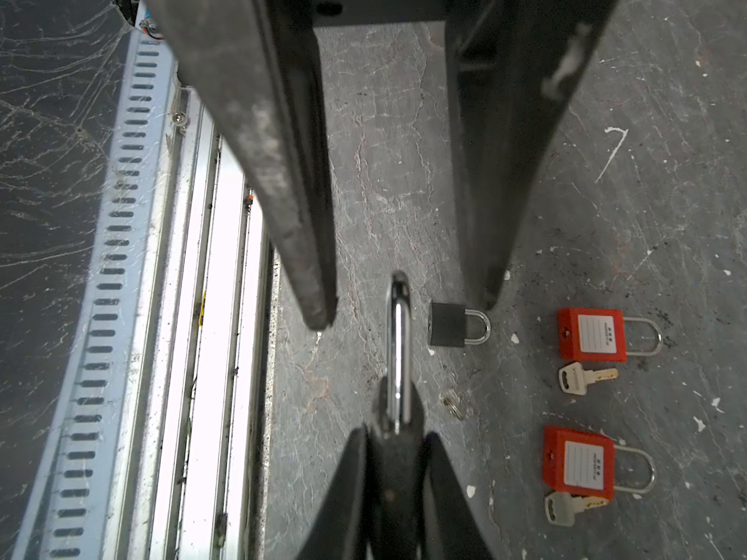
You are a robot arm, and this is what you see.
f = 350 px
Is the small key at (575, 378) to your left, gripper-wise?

nope

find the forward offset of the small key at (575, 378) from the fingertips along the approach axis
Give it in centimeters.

15.1

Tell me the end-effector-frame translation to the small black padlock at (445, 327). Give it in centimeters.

right 4.3 / down 9.3 / forward 16.0

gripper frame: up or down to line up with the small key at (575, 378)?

down

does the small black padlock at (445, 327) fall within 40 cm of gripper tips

yep

